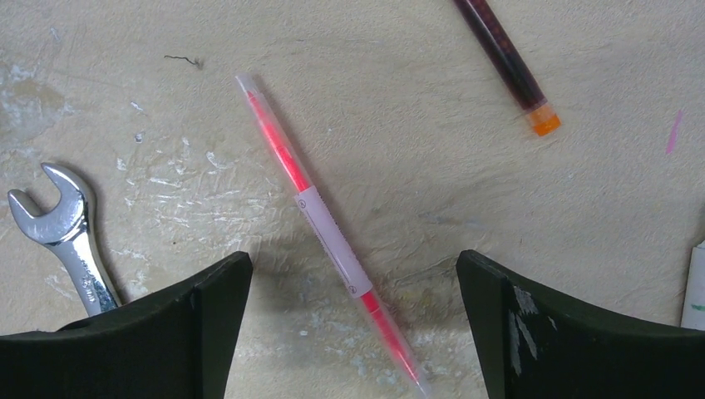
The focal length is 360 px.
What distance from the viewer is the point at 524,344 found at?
0.091m

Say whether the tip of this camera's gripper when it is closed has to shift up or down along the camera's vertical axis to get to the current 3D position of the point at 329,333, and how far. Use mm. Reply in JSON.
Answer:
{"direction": "down", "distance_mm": 30}

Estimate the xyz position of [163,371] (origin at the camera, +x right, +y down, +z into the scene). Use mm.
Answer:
(-45, 38, 81)

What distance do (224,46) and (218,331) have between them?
0.111m

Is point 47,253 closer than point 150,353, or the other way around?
point 150,353

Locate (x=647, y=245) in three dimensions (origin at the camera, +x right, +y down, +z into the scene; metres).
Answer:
(0.121, 0.017, 0.150)

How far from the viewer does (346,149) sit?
0.149 m

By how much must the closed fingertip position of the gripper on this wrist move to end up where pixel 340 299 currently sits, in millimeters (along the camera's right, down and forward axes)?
(-6, 15, 7)

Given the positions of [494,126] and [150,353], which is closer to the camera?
[150,353]

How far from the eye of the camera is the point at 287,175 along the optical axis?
0.495 ft

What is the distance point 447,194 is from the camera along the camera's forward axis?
150mm

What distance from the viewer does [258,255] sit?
0.155m

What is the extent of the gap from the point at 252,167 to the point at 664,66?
172 mm

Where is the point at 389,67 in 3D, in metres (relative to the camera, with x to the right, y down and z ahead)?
(0.012, -0.055, 0.146)

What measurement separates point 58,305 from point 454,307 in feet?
0.573

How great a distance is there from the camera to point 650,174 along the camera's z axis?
0.482 feet

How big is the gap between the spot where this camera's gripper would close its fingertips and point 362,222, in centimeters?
1.9

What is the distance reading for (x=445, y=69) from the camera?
145 mm

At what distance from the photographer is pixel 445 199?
0.150 m

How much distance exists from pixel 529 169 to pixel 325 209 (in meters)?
0.085

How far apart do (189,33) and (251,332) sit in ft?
0.423

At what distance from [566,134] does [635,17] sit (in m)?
0.052

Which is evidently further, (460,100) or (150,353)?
(460,100)

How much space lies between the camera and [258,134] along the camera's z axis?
150 mm

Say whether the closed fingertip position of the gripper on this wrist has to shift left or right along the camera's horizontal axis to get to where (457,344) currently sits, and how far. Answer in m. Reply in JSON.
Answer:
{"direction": "right", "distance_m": 0.045}
